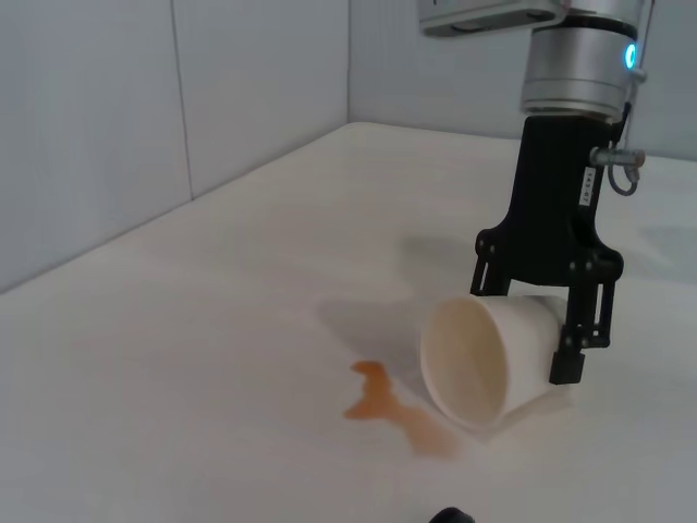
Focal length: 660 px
Q: What's the spatial distance between the white paper cup at (487, 361) and the surface at (120, 385) (centimeters)? Roughly is fine. Tell me briefly.
A: Looks like 22 centimetres.
Q: Is it the surface at (150, 178) or the white paper cup at (487, 361) that's farther from the camera? Tell me briefly.
A: It would be the surface at (150, 178).
Q: how much farther is the surface at (291, 390) compared to the surface at (534, 486)
[centimeters] Roughly is fine. Tell me briefly.
A: It's 7 centimetres farther away.
Q: In the actual world, the surface at (587, 88) is how far from the surface at (261, 217) (centimeters)? Roughly is fine. Tell me briefly.
A: approx 37 centimetres
Q: Of the two, the surface at (120, 385) and the surface at (261, 217), which is closest to the camera? Tell me briefly.
A: The surface at (120, 385) is nearer the lens.
Q: How far into the scene is the surface at (236, 498), counting from the camera (centimeters)? Roughly is fine. Tell me briefly.
A: It's about 33 centimetres away.
